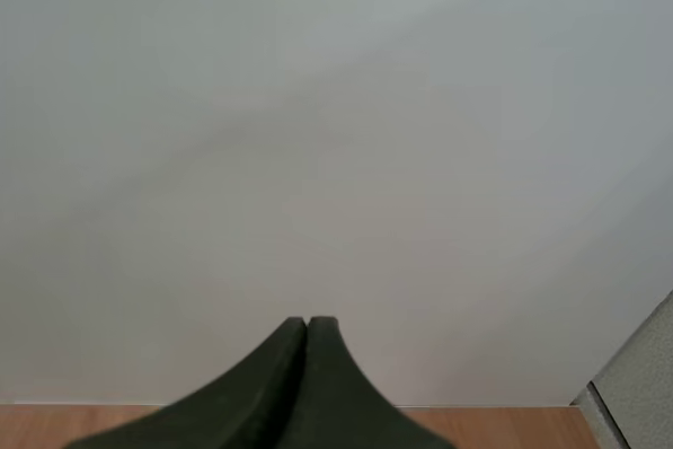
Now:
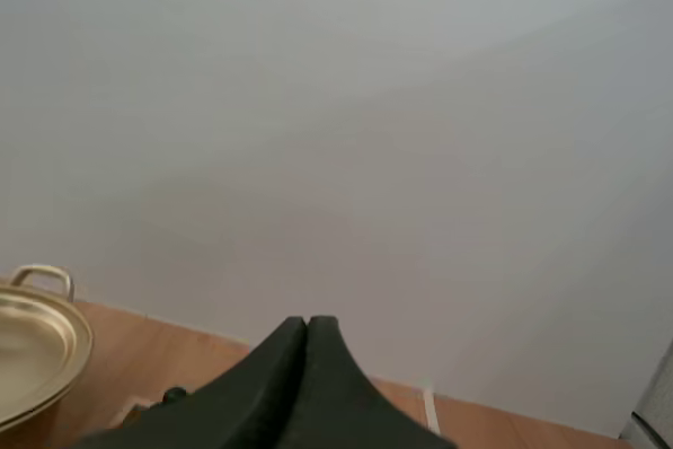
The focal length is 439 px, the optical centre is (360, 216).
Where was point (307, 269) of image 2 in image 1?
[190, 331]
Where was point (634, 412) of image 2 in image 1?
[590, 381]
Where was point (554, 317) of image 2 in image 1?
[504, 330]
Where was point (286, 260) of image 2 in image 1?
[160, 326]
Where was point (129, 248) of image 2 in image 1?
out of view
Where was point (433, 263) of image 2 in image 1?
[350, 305]
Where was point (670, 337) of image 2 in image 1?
[636, 327]
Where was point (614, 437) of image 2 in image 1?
[565, 405]
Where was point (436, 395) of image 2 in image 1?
hidden
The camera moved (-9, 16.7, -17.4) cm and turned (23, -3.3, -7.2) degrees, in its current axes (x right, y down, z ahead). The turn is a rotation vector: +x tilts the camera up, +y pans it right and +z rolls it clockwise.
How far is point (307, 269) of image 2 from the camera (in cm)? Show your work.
Same point in image 1: (190, 331)
Lens distortion: small
With the camera's turn undone = (190, 331) rotated by (-23, 3.3, 7.2) degrees = (160, 521)
Shift in y = 521 - 269 = 252 px
Pixels from centre = 521 - 216 = 305 px
Depth = (focal length * move down - pixels from centre * move ahead) / shift = (439 * 16.7 - 305 * (-17.4)) / 252 = (7331.3 - (-5307)) / 252 = 12638.3 / 252 = 50.2 cm
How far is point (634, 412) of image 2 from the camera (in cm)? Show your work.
Same point in image 1: (590, 381)
Lens distortion: small
With the camera's turn undone = (590, 381) rotated by (-23, 3.3, 7.2) degrees = (660, 692)
Shift in y = 692 - 412 = 280 px
Pixels from centre = 692 - 216 = 476 px
Depth = (focal length * move down - pixels from centre * move ahead) / shift = (439 * 16.7 - 476 * (-17.4)) / 280 = (7331.3 - (-8282.4)) / 280 = 15613.7 / 280 = 55.8 cm
